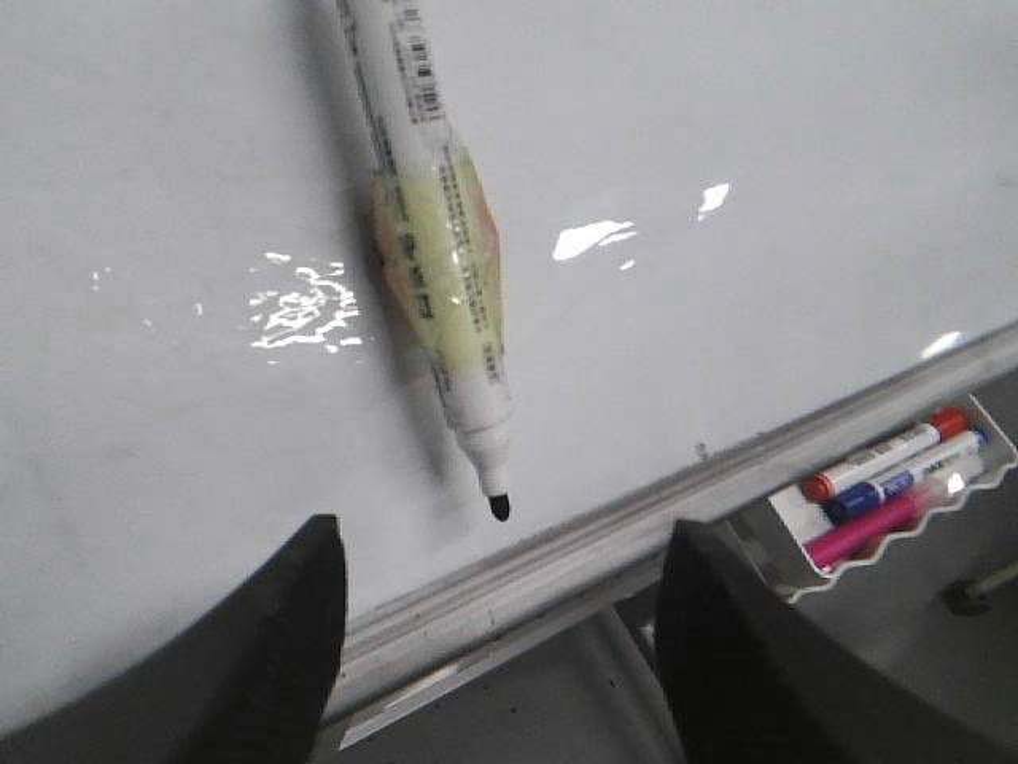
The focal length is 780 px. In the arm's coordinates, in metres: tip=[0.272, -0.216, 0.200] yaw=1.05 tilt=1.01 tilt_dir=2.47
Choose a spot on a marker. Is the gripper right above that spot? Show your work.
Marker: at (436, 234)
Going straight down, the gripper lands at: (398, 717)
Error right in the image ~ -0.014 m, after correcting for the viewing angle (in raw pixels, the point is right of the landing spot)
Error up in the image ~ 0.073 m
Image right, in the arm's axes = (cos(yaw), sin(yaw)) = (cos(1.05), sin(1.05)) = (0.498, 0.867)
Image up, in the arm's axes = (-sin(yaw), cos(yaw)) = (-0.867, 0.498)
Move = error right * image right + error up * image up = -0.014 * (0.498, 0.867) + 0.073 * (-0.867, 0.498) = (-0.070, 0.024) m
Target = tip + move = (0.272, -0.216) + (-0.070, 0.024) = (0.202, -0.192) m
Length of the move = sqrt((-0.070)**2 + 0.024**2) = 0.074 m
Lined up (within 0.02 m)? 0.074 >= 0.02, so no
